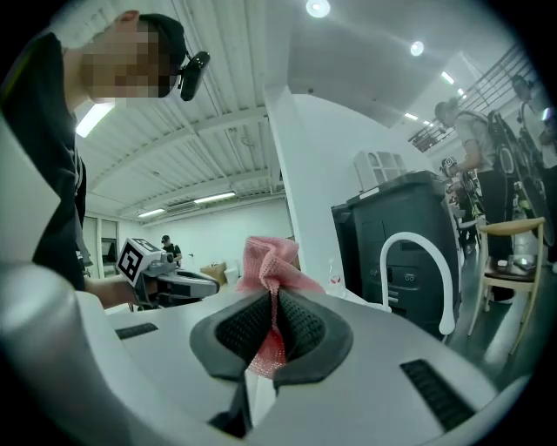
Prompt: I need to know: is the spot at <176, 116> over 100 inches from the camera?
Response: no

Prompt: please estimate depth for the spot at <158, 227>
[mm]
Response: approx. 3520 millimetres

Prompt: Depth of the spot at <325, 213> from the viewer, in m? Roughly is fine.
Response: approx. 0.84 metres

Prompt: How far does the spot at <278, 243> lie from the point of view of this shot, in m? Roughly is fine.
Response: approx. 0.11 metres

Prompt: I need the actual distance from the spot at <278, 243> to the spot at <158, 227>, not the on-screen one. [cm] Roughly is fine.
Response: approx. 525 centimetres

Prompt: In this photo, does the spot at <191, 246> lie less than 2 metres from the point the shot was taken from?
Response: no

